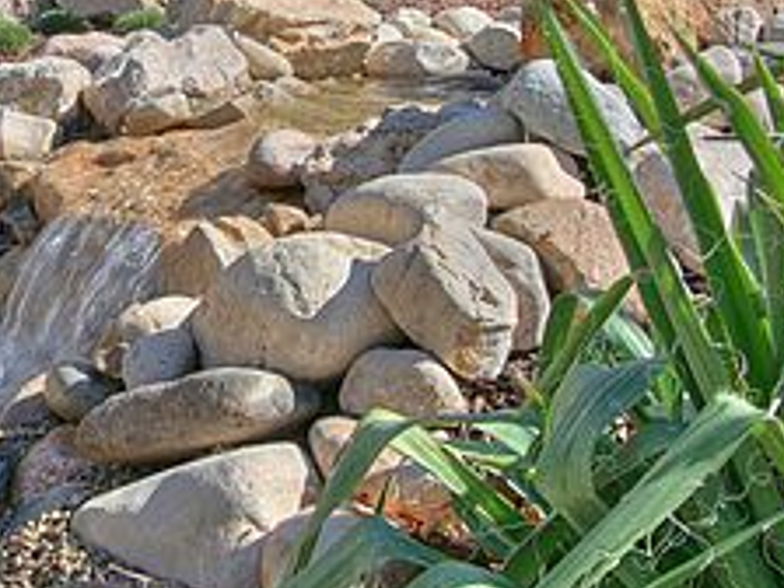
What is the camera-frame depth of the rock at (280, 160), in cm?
406.2
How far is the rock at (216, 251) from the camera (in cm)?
355.3
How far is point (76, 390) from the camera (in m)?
3.189
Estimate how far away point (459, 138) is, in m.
3.758
